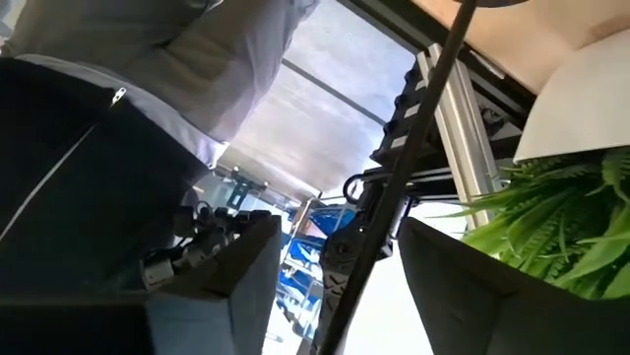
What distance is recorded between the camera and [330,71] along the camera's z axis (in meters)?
1.79

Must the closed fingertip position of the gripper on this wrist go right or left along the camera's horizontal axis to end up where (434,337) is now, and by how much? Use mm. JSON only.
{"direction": "right", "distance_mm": 21}

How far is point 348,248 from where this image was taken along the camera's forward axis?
42.8 cm

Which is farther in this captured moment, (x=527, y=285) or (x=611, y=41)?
(x=611, y=41)

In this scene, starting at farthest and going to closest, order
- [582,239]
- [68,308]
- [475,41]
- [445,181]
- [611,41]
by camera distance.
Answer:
[445,181]
[475,41]
[611,41]
[582,239]
[68,308]

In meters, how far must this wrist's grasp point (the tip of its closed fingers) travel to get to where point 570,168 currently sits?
0.09

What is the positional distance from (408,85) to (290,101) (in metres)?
1.85

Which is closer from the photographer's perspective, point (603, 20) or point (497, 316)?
point (497, 316)

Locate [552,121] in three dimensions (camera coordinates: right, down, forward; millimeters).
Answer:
(106, -24, 141)

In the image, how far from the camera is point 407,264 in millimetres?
97

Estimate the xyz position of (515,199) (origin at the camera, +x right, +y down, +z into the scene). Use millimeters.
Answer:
(81, 10, 127)

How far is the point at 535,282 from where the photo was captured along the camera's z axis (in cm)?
6.3

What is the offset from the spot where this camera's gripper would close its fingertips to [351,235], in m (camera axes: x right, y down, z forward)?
(0.041, 0.062, 0.324)

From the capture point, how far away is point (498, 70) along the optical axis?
200 millimetres

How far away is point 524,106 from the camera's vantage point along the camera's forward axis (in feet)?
0.69

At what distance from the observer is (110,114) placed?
19.75 inches

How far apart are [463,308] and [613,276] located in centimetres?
6.6

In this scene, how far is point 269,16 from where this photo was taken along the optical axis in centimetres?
64.5

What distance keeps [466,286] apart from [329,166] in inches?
120.16

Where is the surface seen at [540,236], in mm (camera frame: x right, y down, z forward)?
(81, 22, 113)

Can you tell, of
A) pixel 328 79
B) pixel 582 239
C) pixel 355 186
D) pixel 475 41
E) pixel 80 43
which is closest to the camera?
pixel 582 239

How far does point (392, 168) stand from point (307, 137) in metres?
2.32

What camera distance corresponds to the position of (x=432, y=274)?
0.270 feet

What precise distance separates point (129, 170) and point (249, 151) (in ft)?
10.84

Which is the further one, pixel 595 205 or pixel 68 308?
pixel 595 205

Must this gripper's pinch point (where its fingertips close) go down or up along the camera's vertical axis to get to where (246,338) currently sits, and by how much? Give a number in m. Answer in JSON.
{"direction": "down", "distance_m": 0.018}

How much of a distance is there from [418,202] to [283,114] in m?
2.14
